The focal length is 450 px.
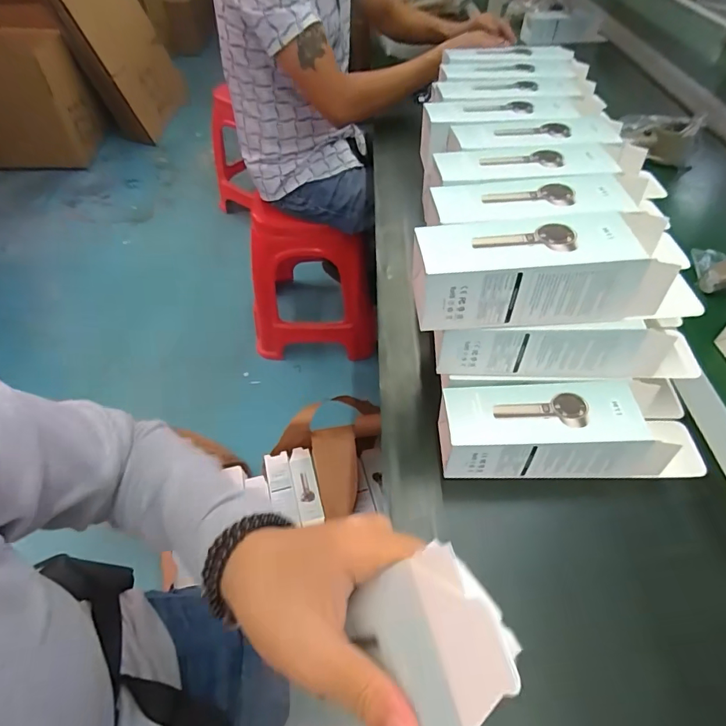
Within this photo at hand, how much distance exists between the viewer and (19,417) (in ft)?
0.791

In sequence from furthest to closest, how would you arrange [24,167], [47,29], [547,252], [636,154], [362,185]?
[24,167] > [47,29] > [362,185] > [636,154] > [547,252]

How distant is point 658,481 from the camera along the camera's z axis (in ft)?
1.292

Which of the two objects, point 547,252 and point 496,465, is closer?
point 547,252

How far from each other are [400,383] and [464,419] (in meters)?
0.108

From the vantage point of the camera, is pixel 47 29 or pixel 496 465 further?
pixel 47 29

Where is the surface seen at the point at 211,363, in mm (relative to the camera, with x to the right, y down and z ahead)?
(-719, 1, 2116)

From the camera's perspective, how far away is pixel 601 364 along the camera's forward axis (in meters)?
0.388

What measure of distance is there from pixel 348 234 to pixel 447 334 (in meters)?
0.798

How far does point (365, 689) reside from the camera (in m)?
0.173

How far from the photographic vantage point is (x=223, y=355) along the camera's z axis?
210.7cm

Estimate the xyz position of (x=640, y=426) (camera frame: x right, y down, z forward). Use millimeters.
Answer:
(228, 52, 367)

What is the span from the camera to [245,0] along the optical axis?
2.578 ft

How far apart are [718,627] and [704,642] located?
0.016 meters

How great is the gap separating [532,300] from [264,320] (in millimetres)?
1130

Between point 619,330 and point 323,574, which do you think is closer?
point 323,574

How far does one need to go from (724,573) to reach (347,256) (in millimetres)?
992

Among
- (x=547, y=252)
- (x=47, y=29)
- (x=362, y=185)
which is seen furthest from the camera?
(x=47, y=29)

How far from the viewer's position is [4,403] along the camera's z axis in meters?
0.236

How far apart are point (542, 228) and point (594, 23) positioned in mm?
1297

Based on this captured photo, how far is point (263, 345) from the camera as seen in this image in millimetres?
1445

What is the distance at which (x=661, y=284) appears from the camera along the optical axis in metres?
0.339

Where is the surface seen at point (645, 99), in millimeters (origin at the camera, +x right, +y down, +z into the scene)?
(825, -771, 1303)
